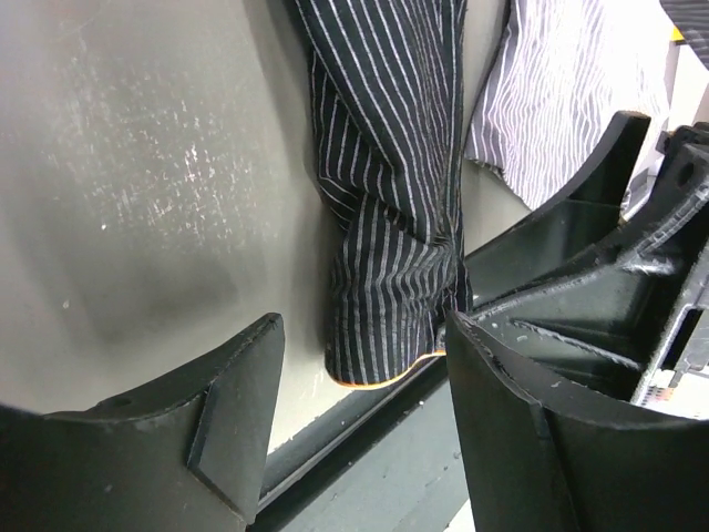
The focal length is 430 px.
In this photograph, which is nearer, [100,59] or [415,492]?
[100,59]

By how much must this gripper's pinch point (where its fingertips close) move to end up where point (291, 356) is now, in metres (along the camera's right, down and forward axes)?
(-0.029, 0.017, 0.028)

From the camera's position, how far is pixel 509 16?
0.240m

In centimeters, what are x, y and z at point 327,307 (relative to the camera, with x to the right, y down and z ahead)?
(-1.4, 1.7, 18.6)

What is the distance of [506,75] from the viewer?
0.770 feet

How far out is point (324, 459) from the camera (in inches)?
8.53

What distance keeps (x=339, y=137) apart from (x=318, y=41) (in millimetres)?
31

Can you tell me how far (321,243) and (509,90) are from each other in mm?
150

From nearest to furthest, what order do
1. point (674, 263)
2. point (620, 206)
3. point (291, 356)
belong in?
point (674, 263)
point (291, 356)
point (620, 206)

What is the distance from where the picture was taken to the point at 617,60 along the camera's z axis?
14.29 inches

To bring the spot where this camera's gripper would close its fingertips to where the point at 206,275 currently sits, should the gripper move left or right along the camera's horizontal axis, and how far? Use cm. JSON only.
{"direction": "left", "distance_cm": 5.2}

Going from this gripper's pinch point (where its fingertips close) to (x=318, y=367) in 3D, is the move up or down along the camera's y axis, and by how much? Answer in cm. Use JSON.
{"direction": "down", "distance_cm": 2.5}

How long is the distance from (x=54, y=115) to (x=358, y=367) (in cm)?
12.4

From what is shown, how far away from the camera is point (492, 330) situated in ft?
0.588

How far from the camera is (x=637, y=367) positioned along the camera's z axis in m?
0.159

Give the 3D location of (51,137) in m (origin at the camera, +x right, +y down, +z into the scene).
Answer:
(-0.076, -0.032, 0.106)

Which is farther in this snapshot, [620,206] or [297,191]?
[620,206]

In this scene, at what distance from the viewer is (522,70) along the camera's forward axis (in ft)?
0.803

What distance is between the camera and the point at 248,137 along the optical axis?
14.3cm

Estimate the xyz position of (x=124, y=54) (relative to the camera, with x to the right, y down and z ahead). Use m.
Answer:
(-0.063, -0.056, 0.113)

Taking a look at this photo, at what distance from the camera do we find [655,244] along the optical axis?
0.138 m

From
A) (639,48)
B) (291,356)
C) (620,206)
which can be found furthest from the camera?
(639,48)

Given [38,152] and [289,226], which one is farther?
[289,226]

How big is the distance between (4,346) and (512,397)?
0.121 m

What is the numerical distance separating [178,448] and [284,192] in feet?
0.349

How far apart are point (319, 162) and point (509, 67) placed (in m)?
0.139

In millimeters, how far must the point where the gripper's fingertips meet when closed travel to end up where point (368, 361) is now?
25
